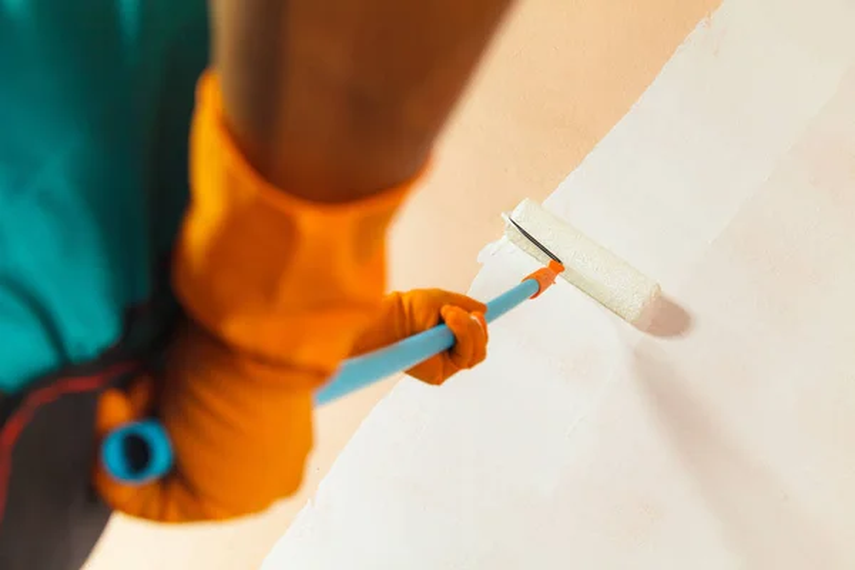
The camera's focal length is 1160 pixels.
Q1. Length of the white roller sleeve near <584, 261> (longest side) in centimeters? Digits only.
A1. 17.5

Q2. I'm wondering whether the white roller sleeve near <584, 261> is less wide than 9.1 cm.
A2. yes

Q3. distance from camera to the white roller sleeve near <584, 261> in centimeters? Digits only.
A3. 122.6

